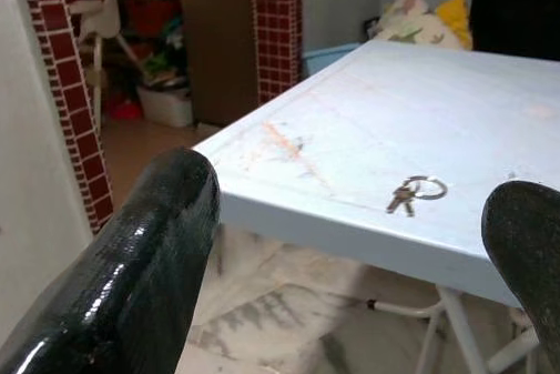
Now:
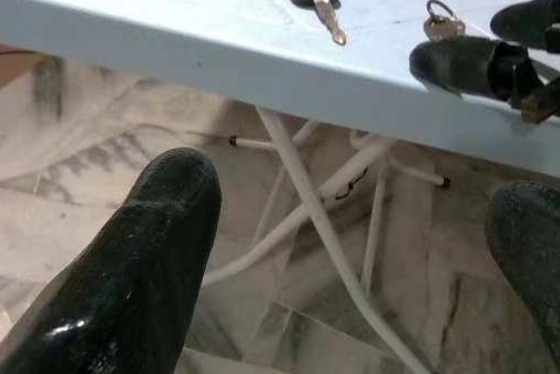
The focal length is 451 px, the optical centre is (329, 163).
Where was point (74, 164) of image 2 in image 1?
[231, 320]
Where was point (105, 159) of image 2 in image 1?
[257, 316]
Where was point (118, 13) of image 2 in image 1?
[395, 232]
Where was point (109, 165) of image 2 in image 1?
[260, 323]
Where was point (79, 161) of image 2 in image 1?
[235, 317]
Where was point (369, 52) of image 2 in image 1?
out of view
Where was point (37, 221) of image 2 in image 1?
[199, 373]
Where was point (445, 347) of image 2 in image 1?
out of view
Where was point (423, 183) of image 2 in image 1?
out of view
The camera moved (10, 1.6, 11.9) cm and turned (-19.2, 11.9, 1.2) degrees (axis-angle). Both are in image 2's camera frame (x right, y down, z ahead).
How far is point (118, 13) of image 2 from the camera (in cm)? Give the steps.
Match in image 1: (395, 232)
Lens distortion: small
Corrected for the turn = (395, 232) rotated by (19.2, -11.9, -1.2) degrees = (300, 79)
Disparity in x = 300 - 118 = 182 px
Pixels from centre = 300 - 329 = -29 px
Depth = (focal length × move right - pixels from centre × move ahead) / disparity = (451 × 10 - (-29) × 11.9) / 182 = (4510 - (-345.1)) / 182 = 4855.1 / 182 = 26.7 cm
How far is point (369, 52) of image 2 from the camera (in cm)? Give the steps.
Match in image 1: out of view, so can't triangulate
Depth by eye ≈ 26.8 cm
